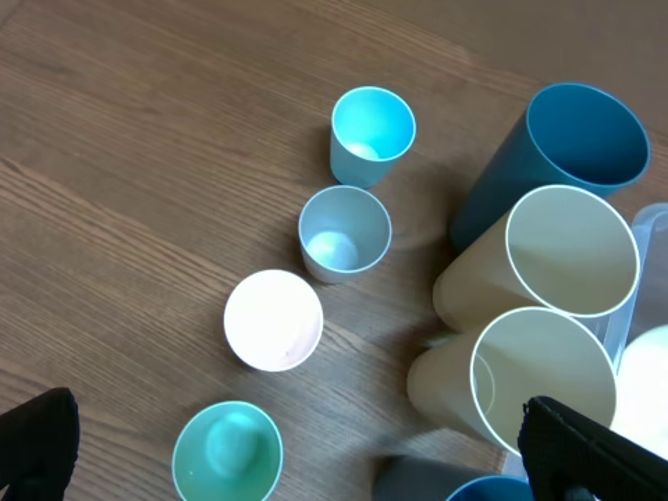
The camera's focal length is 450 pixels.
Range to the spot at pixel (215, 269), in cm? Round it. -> 43 centimetres
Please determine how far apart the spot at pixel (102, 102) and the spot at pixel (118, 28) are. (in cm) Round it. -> 10 centimetres
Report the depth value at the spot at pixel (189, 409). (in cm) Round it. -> 39 centimetres
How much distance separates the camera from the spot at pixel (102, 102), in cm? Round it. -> 47 centimetres
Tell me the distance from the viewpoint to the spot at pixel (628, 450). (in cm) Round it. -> 7 centimetres
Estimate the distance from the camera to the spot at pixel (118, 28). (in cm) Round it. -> 50 centimetres
